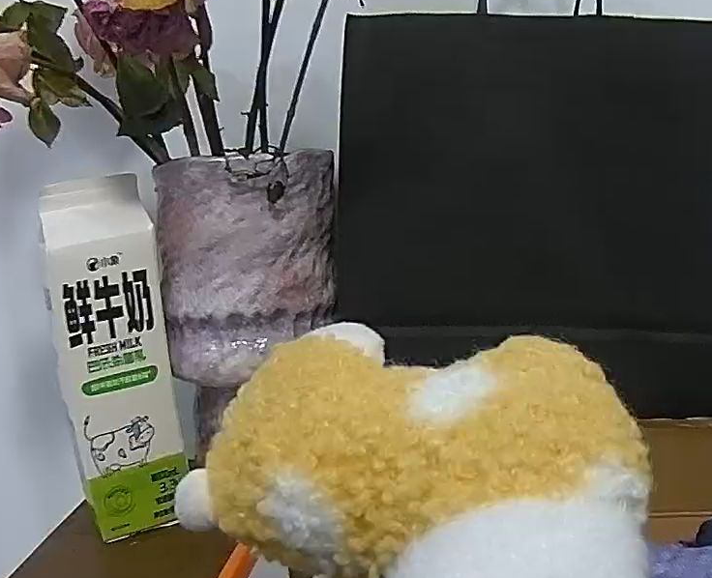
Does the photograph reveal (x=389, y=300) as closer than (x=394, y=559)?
No

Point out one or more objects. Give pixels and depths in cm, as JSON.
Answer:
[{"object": "plush toy", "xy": [473, 524], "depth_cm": 11.6}]

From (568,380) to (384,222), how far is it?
12.40 inches

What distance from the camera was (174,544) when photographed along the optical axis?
1.443 ft

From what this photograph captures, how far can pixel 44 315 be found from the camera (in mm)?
620

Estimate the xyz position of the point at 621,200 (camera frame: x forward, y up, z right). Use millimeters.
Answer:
(412, 57, 156)

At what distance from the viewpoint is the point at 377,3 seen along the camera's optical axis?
1.737ft

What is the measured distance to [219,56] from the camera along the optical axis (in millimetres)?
560

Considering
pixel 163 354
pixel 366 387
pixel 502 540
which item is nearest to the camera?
pixel 502 540

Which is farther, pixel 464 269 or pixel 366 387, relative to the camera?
pixel 464 269

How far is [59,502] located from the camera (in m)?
0.651

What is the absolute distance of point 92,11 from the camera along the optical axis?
354mm

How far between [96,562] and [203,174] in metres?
0.251

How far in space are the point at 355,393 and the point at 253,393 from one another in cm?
2.7

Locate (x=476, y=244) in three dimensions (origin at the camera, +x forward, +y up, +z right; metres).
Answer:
(0.436, 0.028, 0.072)

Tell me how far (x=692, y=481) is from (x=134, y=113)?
435mm

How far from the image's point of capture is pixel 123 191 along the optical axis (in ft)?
1.514

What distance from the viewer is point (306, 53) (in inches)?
20.85
